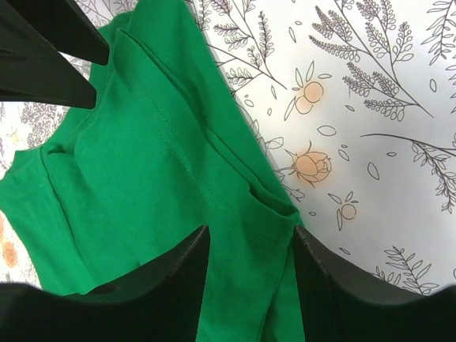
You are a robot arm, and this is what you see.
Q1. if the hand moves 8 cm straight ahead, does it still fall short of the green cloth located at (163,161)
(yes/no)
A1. No.

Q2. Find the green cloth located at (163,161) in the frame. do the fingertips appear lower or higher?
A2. Lower.

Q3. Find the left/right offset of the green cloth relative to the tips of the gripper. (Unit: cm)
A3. 4.9 cm left.

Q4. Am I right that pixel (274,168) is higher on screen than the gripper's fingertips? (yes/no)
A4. Yes.

